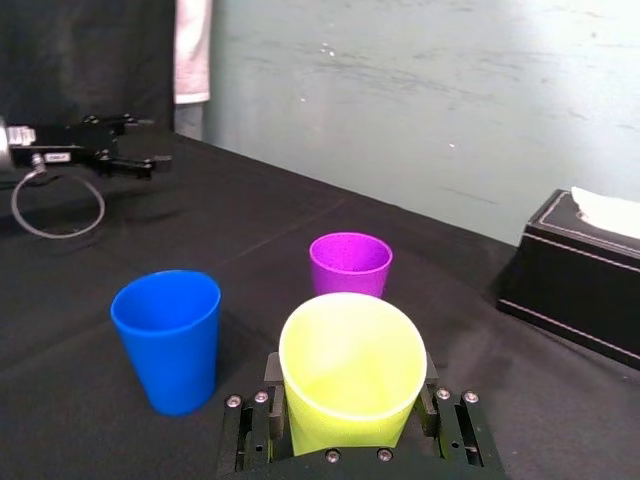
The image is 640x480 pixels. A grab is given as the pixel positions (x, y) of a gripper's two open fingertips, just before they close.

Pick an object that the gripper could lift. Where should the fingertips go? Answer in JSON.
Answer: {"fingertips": [[101, 351], [238, 321]]}

